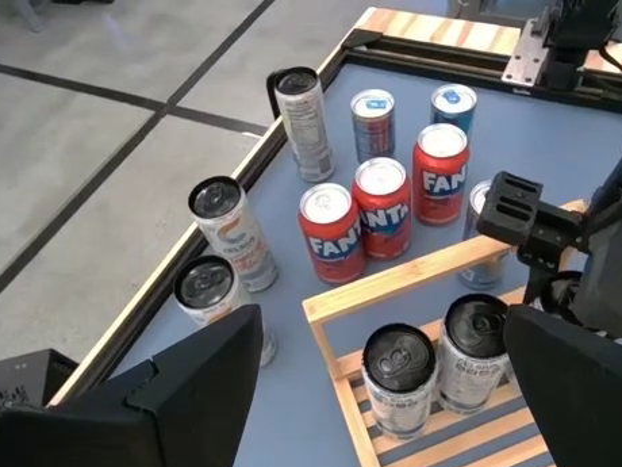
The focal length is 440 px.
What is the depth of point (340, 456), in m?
0.424
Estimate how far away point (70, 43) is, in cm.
251.0
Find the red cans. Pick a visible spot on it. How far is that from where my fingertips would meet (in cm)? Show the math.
Where the fingertips would meet: pixel (384, 324), depth ≈ 11.0 cm
Red cans: pixel (381, 205), depth ≈ 46.1 cm
Ahead = object depth - fingertip depth = 46.1 - 11.0 = 35.1 cm
Right of the fingertips ≈ 3.0 cm
Down from the fingertips ≈ -6.4 cm
Total distance = √(ahead² + right² + down²) = √(35.1² + 3.0² + (-6.4)²) = 35.8 cm
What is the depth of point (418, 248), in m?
0.551
